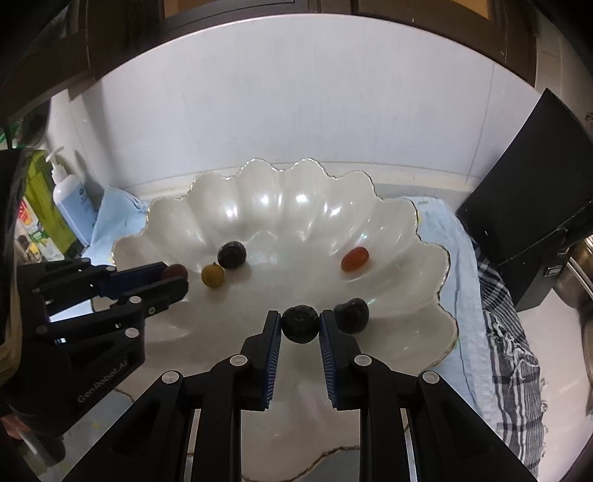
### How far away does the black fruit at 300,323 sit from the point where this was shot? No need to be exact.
11 cm

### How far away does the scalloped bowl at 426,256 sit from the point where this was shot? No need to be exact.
16 cm

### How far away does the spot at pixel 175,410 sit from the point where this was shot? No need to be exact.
5 cm

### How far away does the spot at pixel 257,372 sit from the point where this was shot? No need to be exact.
7 cm

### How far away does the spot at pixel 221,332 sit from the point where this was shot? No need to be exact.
18 cm

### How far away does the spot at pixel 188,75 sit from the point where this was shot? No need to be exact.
17 cm

